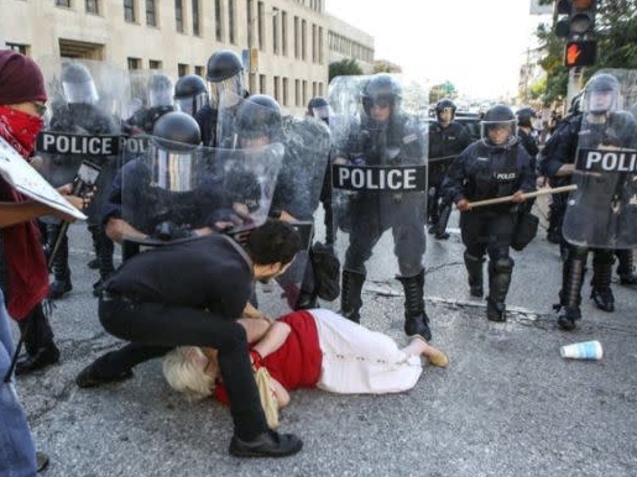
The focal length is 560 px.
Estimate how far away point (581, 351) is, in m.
3.646
